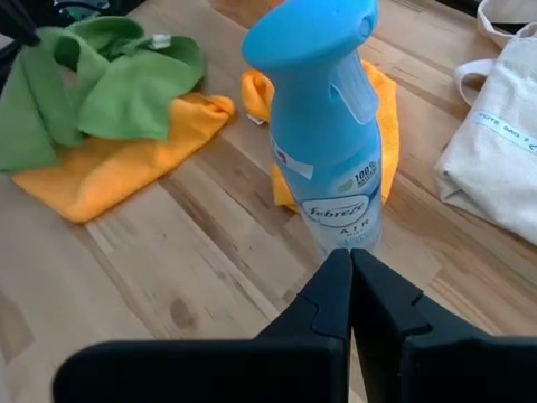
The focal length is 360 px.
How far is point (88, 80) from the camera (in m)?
0.383
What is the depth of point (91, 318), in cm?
34.4
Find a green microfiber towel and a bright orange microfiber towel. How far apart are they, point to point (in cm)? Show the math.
Green microfiber towel: pixel (134, 71), depth ≈ 40.3 cm
Bright orange microfiber towel: pixel (106, 168), depth ≈ 39.9 cm
Offset across the image ≈ 11.3 cm
Depth offset = 40.3 − 39.9 = 0.4 cm
Straight-line distance = √(offset across the image² + depth offset²) = √(11.3² + 0.4²) = 11.3 cm
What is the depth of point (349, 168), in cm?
17.7
